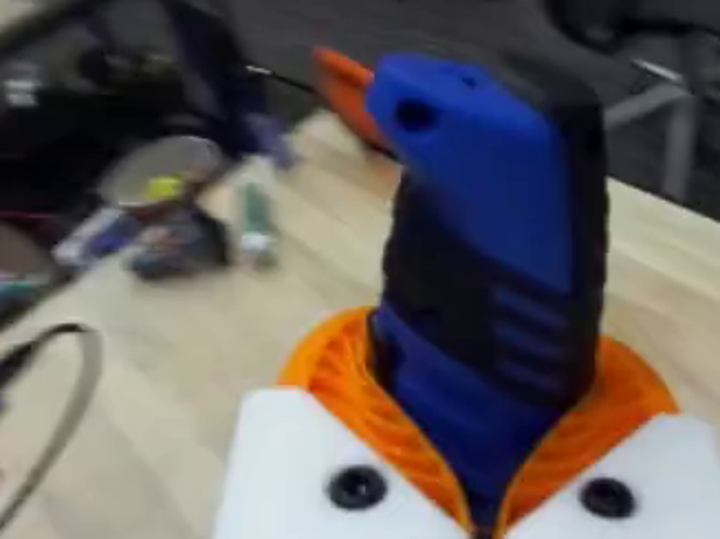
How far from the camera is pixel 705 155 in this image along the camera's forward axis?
2.17 meters

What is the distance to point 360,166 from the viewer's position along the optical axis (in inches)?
39.71

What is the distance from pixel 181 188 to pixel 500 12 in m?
2.19

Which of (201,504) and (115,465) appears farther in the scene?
(115,465)

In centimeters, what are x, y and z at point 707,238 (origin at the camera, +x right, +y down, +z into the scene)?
(33.8, -3.0, 74.9)

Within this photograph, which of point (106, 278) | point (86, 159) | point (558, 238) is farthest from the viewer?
point (86, 159)

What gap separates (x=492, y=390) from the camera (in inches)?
6.70

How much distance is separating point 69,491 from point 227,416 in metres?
0.15

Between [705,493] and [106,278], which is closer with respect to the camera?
[705,493]

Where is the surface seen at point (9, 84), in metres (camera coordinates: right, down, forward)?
(-1.053, -0.565, 2.608)

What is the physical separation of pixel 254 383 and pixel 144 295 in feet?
0.72

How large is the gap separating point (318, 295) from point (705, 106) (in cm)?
183.8

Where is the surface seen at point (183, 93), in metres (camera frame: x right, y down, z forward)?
(-0.556, -0.566, 2.676)

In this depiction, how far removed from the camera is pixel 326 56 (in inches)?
40.75

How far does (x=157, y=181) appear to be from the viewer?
1.11m

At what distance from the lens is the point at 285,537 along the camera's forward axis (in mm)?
135

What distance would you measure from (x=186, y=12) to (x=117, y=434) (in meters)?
1.74

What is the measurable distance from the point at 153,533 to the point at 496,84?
0.64 meters

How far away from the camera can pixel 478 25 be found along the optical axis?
2891mm

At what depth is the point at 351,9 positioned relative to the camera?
3.25 m

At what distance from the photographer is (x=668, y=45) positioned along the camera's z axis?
8.369 feet

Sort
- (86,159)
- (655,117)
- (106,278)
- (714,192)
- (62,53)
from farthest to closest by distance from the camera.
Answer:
1. (62,53)
2. (86,159)
3. (655,117)
4. (714,192)
5. (106,278)
